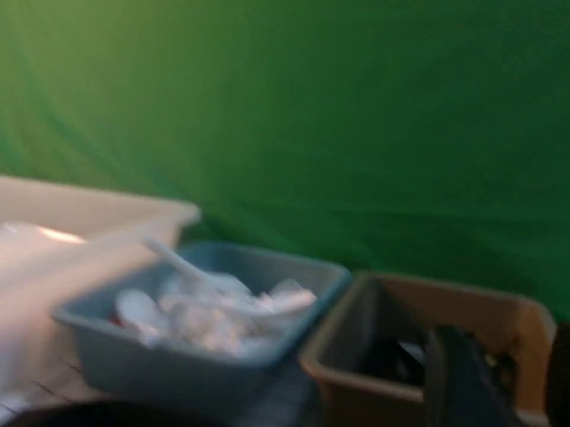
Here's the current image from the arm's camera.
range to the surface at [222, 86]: 28.7 inches
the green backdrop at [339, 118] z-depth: 26.8 inches
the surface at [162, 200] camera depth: 30.6 inches
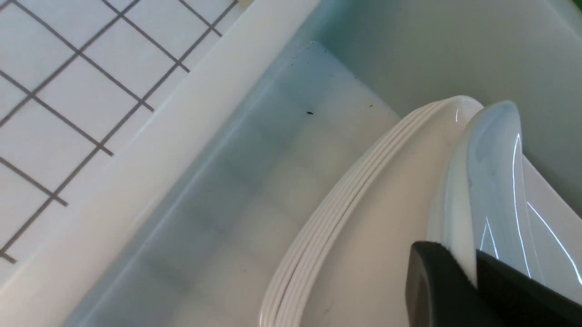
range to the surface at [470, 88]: 11.6 inches
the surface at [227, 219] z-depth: 10.6 inches
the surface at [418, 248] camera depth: 4.4 inches
